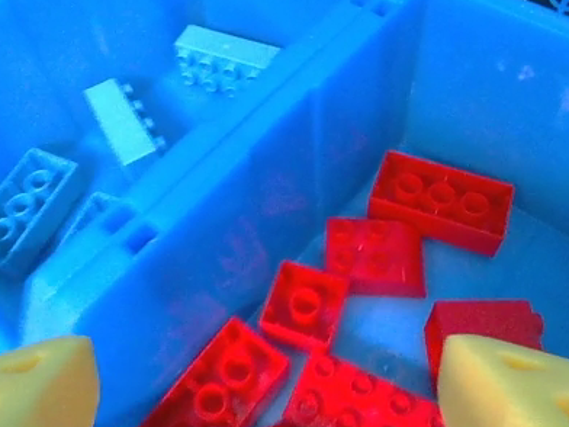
Measured from the fingertips, the central divider near column 272, row 111 is 5 inches away.
